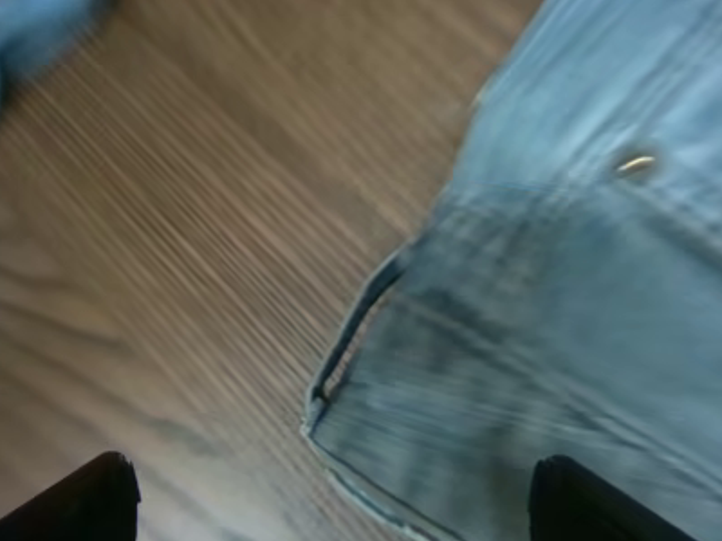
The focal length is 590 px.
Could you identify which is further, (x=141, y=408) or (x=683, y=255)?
(x=141, y=408)

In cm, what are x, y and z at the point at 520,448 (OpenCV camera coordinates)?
(4.2, 4.7, 15.6)

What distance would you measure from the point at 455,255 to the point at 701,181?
0.210 feet

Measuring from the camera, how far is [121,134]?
20.3 cm

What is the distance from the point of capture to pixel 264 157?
0.19 m

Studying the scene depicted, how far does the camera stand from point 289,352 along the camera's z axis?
184 millimetres

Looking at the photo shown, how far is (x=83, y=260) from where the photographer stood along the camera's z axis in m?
0.20

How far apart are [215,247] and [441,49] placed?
0.10 m

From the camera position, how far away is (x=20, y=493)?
0.20 m

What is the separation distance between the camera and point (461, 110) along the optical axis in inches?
7.13

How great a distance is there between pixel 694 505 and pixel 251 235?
5.59 inches

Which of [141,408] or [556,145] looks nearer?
[556,145]

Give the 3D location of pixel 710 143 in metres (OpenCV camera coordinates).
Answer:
(0.090, -0.033, 0.154)

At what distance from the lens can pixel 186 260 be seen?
7.62 inches

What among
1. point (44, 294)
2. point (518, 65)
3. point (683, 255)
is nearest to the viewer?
point (683, 255)

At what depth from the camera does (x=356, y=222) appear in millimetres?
184

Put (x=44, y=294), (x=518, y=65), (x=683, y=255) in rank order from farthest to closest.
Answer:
(x=44, y=294) → (x=518, y=65) → (x=683, y=255)

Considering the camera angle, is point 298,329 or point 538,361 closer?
point 538,361

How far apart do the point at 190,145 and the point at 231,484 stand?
113 millimetres

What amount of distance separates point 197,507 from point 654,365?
141 millimetres

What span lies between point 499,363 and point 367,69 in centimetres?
10.0

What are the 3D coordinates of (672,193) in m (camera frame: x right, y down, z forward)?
(0.079, -0.020, 0.153)

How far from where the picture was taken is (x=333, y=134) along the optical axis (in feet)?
0.62
